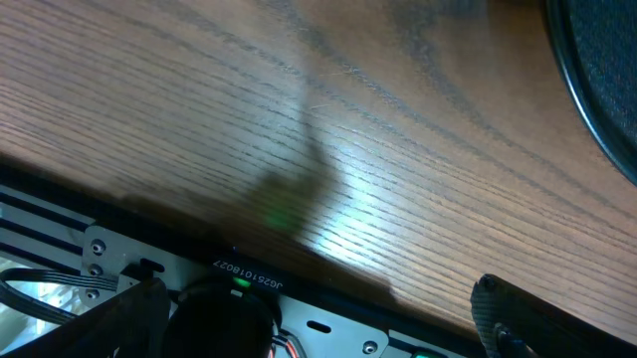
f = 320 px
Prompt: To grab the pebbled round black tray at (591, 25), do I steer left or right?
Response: I'm going with right.

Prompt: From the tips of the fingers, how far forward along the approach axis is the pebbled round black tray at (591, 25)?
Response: Roughly 99 mm ahead of the tips.

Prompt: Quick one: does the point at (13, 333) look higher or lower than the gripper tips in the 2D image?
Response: The point at (13, 333) is lower in the 2D image.

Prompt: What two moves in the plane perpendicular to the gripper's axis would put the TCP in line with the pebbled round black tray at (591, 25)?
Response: Move 129 mm to the right and 71 mm up.

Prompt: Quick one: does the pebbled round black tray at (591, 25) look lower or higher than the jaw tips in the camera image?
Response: In the camera image, the pebbled round black tray at (591, 25) appears higher than the jaw tips.

